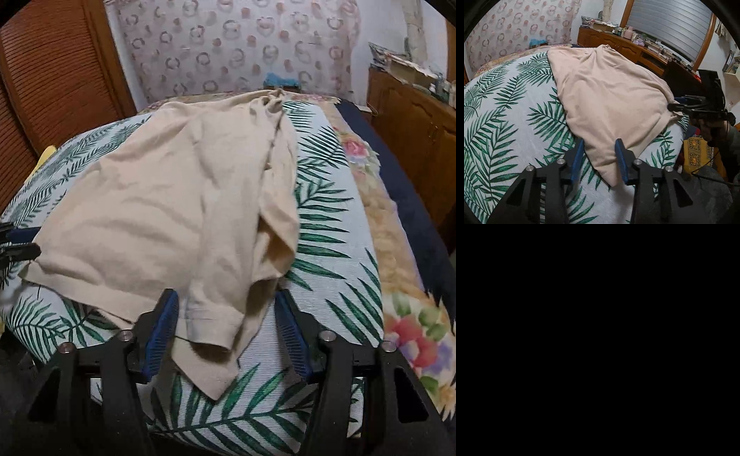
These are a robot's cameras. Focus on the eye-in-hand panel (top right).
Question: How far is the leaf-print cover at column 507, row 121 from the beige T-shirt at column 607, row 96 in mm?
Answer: 155 millimetres

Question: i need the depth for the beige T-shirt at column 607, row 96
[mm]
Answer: 156 millimetres

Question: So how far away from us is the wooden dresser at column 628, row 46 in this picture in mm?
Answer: 1136 millimetres

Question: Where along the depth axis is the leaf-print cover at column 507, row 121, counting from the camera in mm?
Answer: 111 millimetres

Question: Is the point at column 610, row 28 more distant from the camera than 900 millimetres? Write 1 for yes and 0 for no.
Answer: 1

